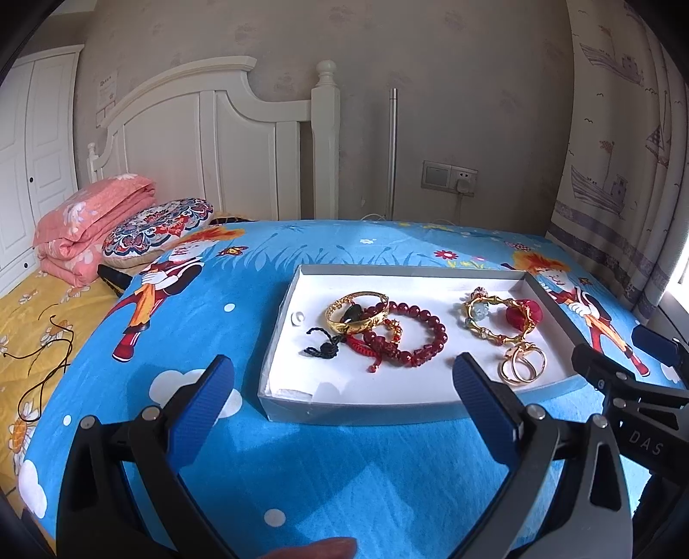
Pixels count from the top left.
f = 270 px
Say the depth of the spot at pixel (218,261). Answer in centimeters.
Roughly 35.7 centimeters from the viewpoint.
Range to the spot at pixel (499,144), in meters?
Somewhere near 0.634 meters.
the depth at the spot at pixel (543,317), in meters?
0.243 meters.
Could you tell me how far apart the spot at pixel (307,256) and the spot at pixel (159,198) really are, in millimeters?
Just about 1005 millimeters.
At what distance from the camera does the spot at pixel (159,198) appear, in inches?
Maybe 36.7 inches.
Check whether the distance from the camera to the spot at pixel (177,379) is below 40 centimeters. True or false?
true
